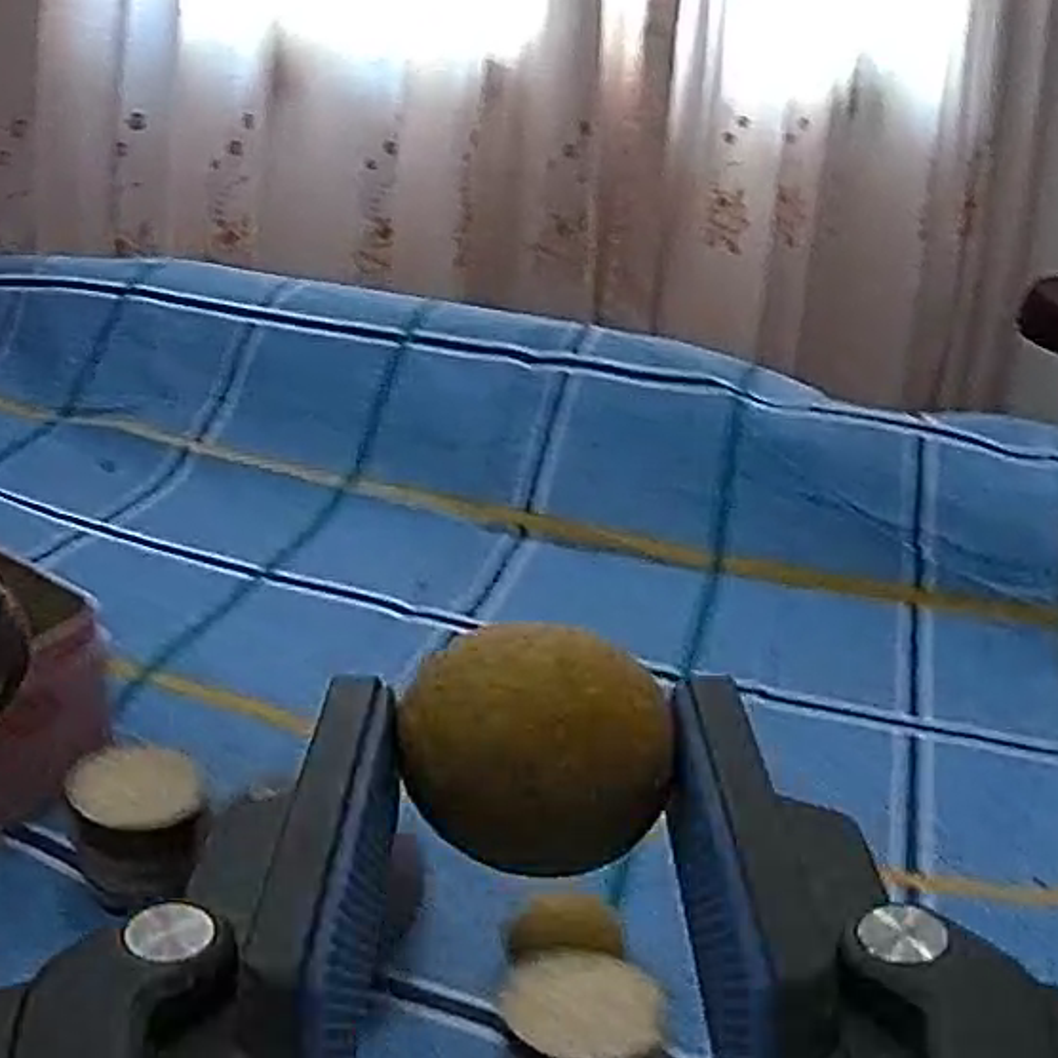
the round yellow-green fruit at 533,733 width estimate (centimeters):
3
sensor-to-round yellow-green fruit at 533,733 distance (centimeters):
11
